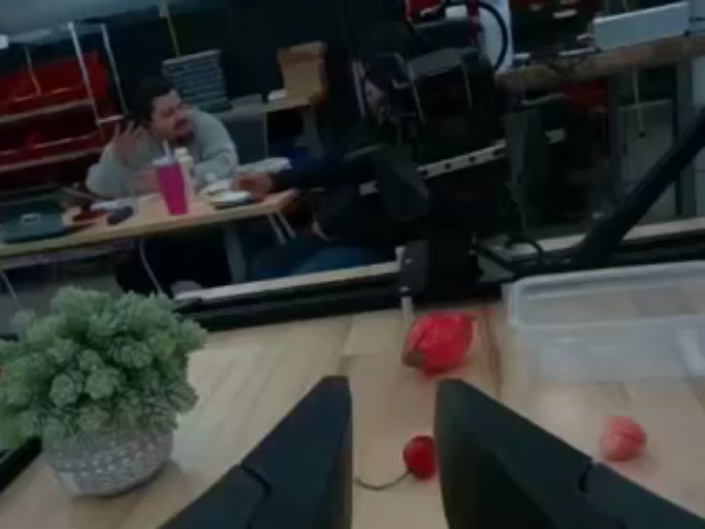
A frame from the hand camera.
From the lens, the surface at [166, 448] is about 49.3 centimetres away.
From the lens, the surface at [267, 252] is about 207.7 centimetres away.
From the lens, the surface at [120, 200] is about 248.2 centimetres away.
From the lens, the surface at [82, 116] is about 431.3 centimetres away.
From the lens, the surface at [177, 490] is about 47.4 centimetres away.
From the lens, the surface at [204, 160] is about 250.6 centimetres away.
